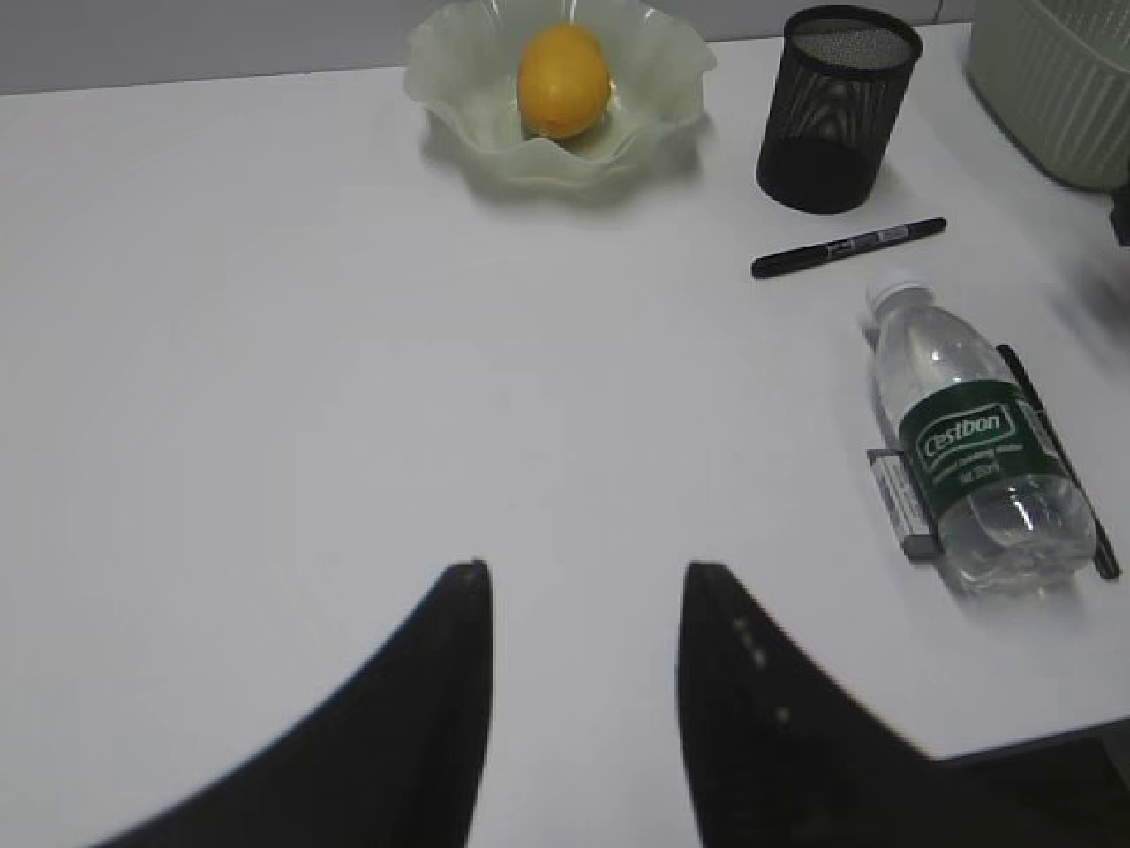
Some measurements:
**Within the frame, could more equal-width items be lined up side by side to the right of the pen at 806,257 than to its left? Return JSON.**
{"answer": "no"}

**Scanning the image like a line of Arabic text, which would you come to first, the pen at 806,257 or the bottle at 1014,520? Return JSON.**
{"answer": "the bottle"}

